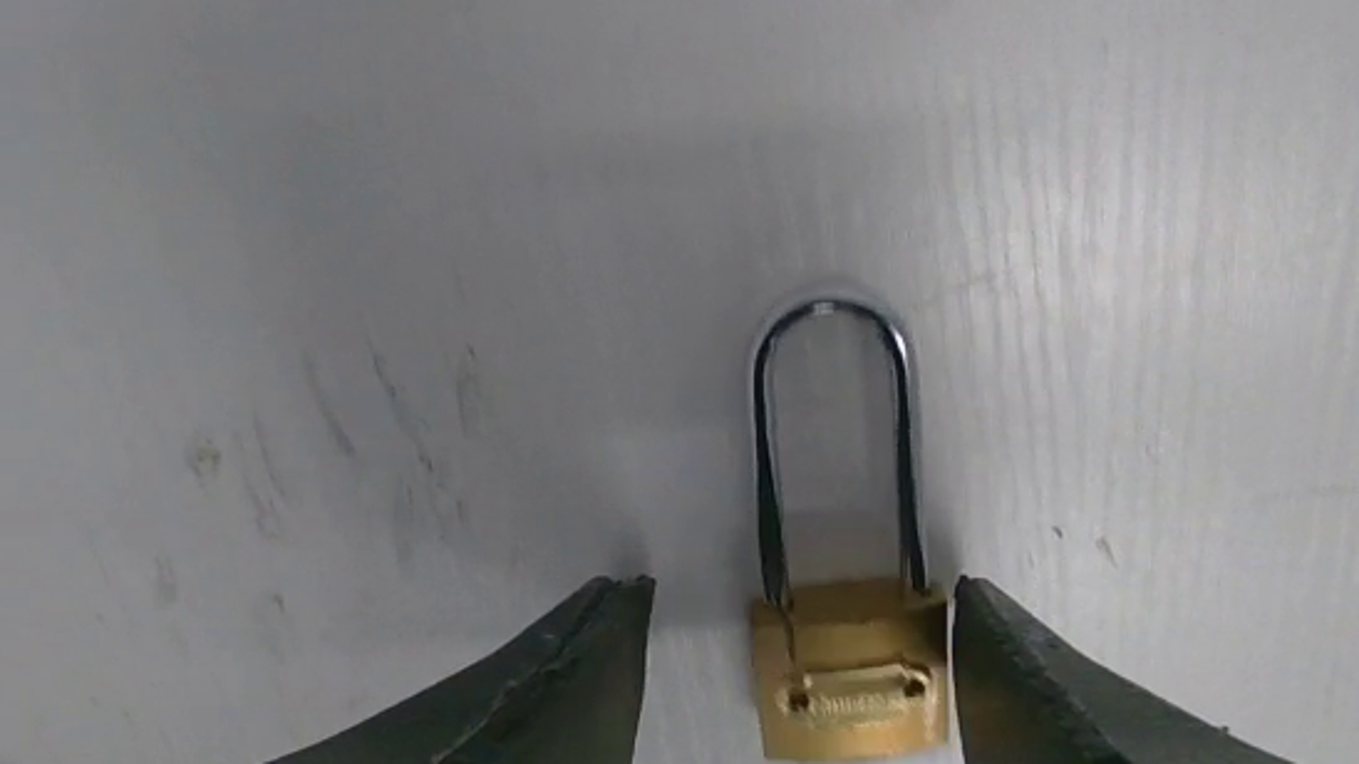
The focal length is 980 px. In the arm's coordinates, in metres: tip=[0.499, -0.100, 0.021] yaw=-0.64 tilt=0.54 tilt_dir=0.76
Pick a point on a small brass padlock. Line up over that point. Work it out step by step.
Small brass padlock: pixel (851, 653)
Where the gripper would land: (795, 596)
Error right in the picture ~ 0.008 m
Error up in the picture ~ -0.007 m
Picture right, in the arm's axes = (cos(yaw), sin(yaw)) = (cos(-0.64), sin(-0.64)) = (0.802, -0.597)
Picture up, in the arm's axes = (-sin(yaw), cos(yaw)) = (0.597, 0.802)
Move = error right * picture right + error up * picture up = 0.008 * (0.802, -0.597) + (-0.007) * (0.597, 0.802) = (0.002, -0.010) m
New position = tip + move = (0.499, -0.100) + (0.002, -0.010) = (0.501, -0.110) m
Length of the move = sqrt(0.002**2 + (-0.010)**2) = 0.010 m
Lined up before moving (within 0.02 m)? 0.010 < 0.02, so yes
